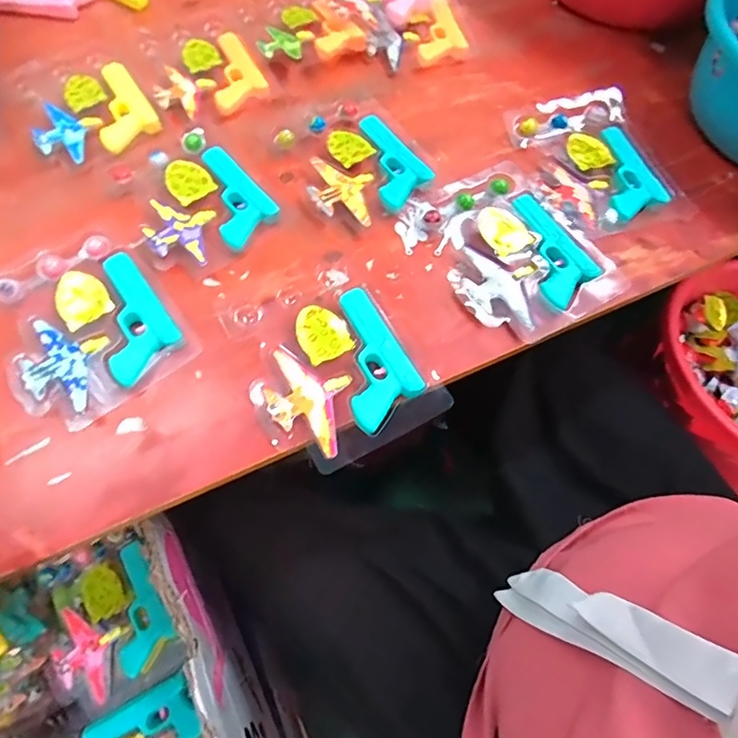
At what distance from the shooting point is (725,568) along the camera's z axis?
27.9 cm

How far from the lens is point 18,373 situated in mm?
377

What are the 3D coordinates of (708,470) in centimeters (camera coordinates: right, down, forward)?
(33.5, 10.0, 51.0)

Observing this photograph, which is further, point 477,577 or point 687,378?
point 687,378

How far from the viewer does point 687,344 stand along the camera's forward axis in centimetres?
71.7

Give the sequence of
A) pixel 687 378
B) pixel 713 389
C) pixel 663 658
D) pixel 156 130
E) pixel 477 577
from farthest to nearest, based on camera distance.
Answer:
pixel 713 389, pixel 687 378, pixel 156 130, pixel 477 577, pixel 663 658

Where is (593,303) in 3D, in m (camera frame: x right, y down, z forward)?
(0.206, -0.061, 0.464)

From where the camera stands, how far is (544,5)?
0.652 m

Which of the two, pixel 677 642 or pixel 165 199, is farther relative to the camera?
pixel 165 199

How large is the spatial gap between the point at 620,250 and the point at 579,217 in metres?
0.050

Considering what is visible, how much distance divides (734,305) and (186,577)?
32.72 inches

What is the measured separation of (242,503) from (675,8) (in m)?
0.746

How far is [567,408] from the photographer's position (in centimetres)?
56.2

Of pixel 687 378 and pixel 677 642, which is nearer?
pixel 677 642

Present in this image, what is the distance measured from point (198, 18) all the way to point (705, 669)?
2.476ft

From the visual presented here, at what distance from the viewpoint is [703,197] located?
0.508 m

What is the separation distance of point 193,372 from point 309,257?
15.1cm

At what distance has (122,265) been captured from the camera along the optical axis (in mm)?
419

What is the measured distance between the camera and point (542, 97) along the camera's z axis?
1.843 ft

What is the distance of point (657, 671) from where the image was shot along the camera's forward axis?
0.801 feet

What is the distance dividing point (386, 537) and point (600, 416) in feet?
0.865

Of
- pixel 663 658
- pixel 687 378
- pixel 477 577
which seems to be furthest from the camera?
pixel 687 378

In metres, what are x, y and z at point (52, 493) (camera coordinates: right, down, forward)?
(-0.234, 0.092, 0.357)
